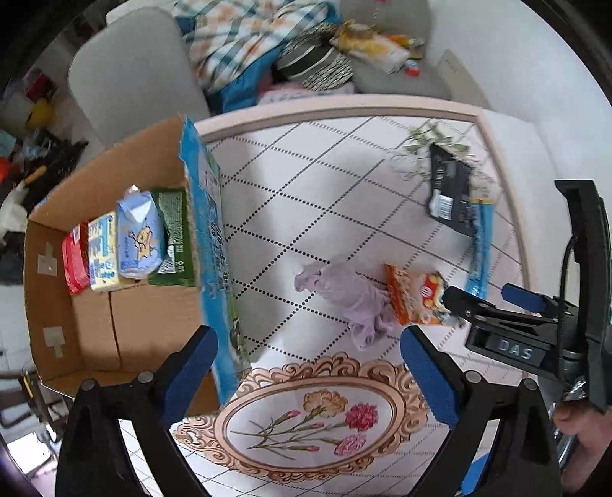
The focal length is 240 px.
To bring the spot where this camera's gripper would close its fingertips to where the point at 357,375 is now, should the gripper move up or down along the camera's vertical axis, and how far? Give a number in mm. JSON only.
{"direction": "down", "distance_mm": 98}

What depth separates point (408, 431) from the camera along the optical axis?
0.234m

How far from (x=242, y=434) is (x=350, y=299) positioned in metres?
0.223

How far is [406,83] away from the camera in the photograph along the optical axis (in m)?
0.590

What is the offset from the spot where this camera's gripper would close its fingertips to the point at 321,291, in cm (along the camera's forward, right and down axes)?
(8.8, 1.2, -0.5)

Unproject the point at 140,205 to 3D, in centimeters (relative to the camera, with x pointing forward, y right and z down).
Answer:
(21.3, -19.1, -6.2)

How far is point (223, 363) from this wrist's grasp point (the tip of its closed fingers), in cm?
7.7

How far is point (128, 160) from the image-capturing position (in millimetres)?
173

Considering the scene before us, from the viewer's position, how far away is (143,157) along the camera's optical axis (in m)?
0.181

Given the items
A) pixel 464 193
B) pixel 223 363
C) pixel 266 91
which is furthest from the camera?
pixel 266 91

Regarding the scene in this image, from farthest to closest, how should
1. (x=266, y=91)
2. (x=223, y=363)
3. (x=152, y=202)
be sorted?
(x=266, y=91)
(x=152, y=202)
(x=223, y=363)

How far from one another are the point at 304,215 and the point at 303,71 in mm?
655

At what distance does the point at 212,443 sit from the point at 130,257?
26.1 centimetres

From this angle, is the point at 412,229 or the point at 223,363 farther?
the point at 412,229

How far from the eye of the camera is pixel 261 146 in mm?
262

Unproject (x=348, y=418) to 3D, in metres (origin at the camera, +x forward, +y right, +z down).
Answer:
(0.235, 0.049, 0.193)

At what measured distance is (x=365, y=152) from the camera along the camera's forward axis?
0.267m

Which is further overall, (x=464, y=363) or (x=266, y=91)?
(x=266, y=91)

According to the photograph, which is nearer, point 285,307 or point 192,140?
point 192,140

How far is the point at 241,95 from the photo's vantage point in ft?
1.873

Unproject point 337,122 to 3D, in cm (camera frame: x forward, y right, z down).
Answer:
(26.9, 3.8, -18.0)

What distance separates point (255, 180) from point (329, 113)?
0.451ft

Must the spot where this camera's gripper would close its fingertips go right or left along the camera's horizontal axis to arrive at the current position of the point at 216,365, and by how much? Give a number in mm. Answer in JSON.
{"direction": "left", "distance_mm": 62}

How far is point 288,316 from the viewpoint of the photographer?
0.246 metres

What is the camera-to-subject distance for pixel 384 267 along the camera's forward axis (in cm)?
25.4

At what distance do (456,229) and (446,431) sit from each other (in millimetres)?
297

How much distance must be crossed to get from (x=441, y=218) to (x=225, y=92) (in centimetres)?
69.8
